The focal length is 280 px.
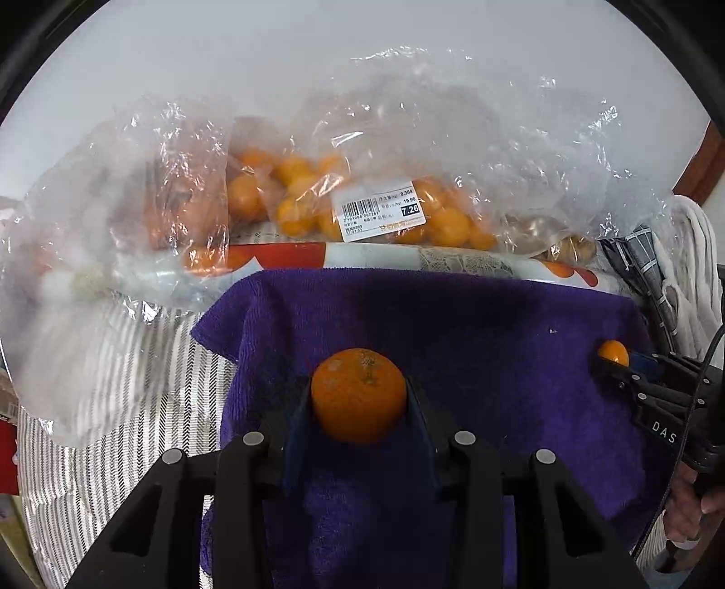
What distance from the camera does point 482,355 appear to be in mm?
154

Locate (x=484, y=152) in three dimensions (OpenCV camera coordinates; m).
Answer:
(0.099, -0.127, 0.177)

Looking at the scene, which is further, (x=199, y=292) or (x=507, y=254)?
(x=507, y=254)

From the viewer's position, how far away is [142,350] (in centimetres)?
13.2

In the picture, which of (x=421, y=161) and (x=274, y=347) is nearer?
(x=274, y=347)

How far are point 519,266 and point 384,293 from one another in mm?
104

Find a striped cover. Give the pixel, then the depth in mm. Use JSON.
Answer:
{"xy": [127, 399], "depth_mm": 116}

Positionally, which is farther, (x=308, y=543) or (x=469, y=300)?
(x=469, y=300)

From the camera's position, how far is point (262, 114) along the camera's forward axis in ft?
0.545

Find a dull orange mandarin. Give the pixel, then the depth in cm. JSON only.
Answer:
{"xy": [357, 393], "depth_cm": 10.0}

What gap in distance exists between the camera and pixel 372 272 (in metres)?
0.137

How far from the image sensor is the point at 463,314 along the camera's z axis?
15.1 cm

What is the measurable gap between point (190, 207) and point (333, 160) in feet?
0.314

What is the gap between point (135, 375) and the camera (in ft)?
0.406

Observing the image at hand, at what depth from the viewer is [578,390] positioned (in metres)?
0.151

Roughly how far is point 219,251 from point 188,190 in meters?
0.045

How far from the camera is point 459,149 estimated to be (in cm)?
17.6

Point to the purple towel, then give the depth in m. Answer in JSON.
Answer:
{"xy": [476, 344], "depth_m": 0.156}

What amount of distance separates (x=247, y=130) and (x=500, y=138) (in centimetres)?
20.2

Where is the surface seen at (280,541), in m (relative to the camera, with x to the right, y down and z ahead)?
(-0.032, 0.092, 0.082)
